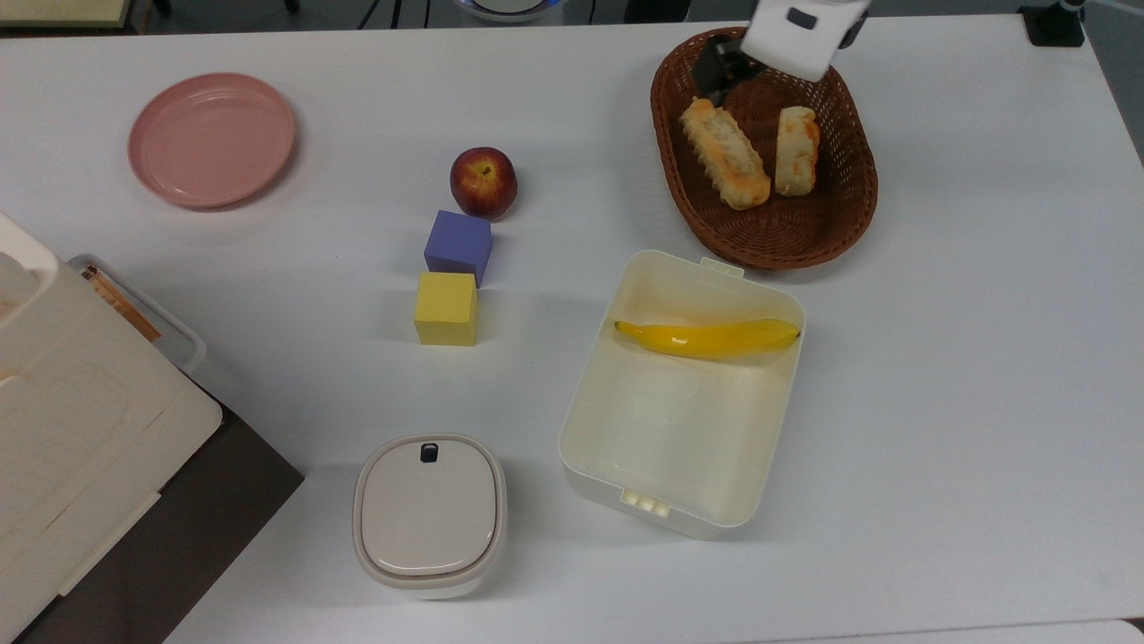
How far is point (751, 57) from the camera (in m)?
0.681
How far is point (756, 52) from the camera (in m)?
0.578
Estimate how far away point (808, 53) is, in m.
0.568
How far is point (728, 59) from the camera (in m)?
0.667
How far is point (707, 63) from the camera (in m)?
0.691
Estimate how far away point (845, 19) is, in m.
0.565
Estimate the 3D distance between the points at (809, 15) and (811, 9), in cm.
0.5
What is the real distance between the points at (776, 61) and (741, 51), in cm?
10.9
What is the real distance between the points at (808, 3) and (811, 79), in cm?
5.2
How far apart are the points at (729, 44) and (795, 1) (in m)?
0.109
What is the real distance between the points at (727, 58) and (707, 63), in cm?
2.8
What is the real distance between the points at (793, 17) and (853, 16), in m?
0.042
